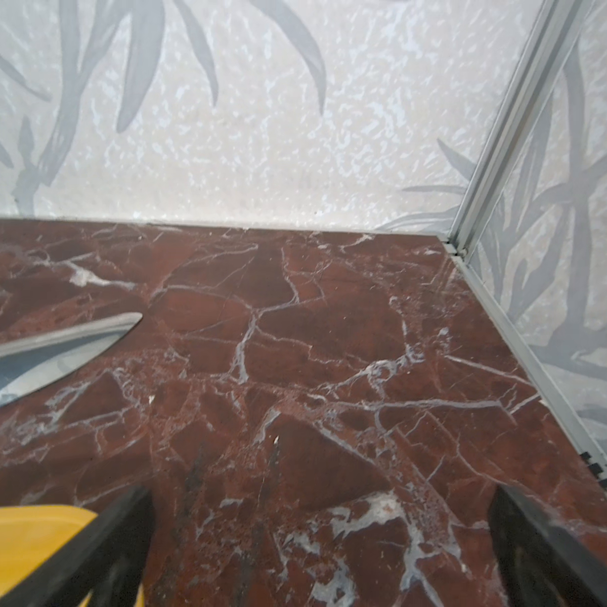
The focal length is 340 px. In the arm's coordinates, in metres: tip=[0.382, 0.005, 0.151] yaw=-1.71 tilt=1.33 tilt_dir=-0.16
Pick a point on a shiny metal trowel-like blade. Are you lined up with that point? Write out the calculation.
Shiny metal trowel-like blade: pixel (2, 378)
Spot straight below the gripper: below the image
Gap right in the image ≈ -0.215 m
Gap up in the image ≈ 0.118 m
Image right, in the arm's axes = (cos(yaw), sin(yaw)) = (cos(-1.71), sin(-1.71)) = (-0.139, -0.990)
Image up, in the arm's axes = (-sin(yaw), cos(yaw)) = (0.990, -0.139)
Move = gap right × image right + gap up × image up = -0.215 × (-0.139, -0.990) + 0.118 × (0.990, -0.139) = (0.147, 0.196) m
Goal = tip + move = (0.382, 0.005) + (0.147, 0.196) = (0.529, 0.201) m
Length of the move = √(0.147² + 0.196²) = 0.245 m
Lined up (within 0.02 m)? 0.245 ≥ 0.02, so no
